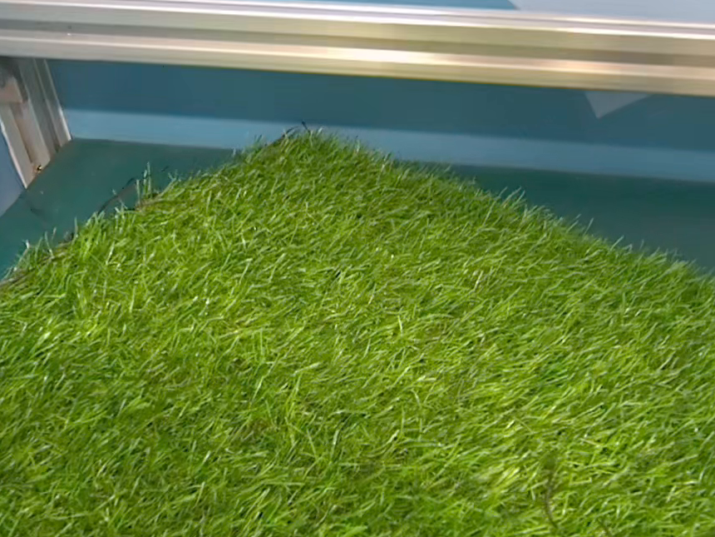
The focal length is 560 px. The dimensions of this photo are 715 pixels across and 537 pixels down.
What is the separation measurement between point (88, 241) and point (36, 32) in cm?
15.1

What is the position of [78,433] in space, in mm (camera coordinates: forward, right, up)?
(202, -106, -59)

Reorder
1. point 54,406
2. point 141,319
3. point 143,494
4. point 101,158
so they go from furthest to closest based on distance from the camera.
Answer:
point 101,158, point 141,319, point 54,406, point 143,494

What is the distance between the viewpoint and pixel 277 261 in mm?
290

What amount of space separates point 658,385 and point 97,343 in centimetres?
24.1

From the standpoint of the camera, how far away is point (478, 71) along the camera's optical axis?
0.347m

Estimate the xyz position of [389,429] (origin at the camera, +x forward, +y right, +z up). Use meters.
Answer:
(0.209, 0.012, -0.059)

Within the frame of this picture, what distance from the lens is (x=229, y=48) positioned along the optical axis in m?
0.358

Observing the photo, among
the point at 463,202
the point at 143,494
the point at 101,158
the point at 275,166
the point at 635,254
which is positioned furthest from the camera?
the point at 101,158

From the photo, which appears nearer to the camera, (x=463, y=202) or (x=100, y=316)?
(x=100, y=316)

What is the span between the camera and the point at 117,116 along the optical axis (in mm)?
421

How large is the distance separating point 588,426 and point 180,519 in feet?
0.512

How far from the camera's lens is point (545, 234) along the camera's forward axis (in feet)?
1.043

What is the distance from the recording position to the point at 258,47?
0.358m

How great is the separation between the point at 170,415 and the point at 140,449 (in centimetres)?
1.8

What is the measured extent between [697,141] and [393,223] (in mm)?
212

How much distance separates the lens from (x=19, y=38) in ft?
1.188

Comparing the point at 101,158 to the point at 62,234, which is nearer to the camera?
the point at 62,234

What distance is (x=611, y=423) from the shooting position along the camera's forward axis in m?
0.218

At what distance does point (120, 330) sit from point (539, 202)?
0.251m

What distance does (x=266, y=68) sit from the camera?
36.0 centimetres

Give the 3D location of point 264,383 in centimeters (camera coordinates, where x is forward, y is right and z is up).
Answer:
(22.4, -3.9, -4.5)

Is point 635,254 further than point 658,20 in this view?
No
